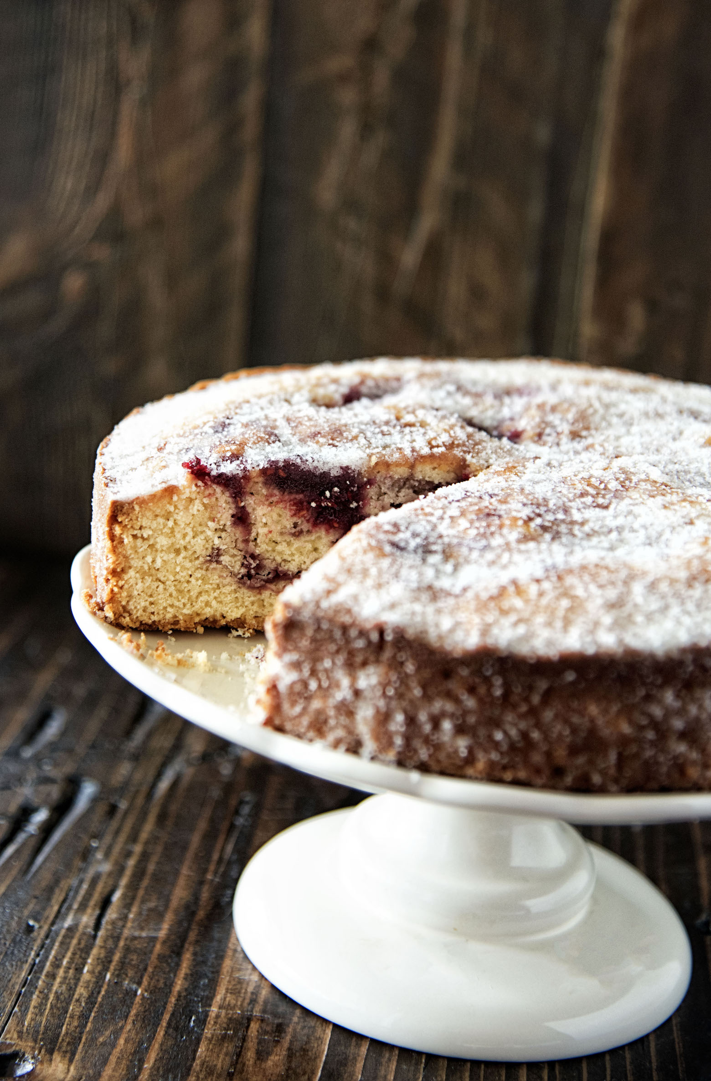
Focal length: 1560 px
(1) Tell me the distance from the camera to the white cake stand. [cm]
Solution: 47.7 centimeters
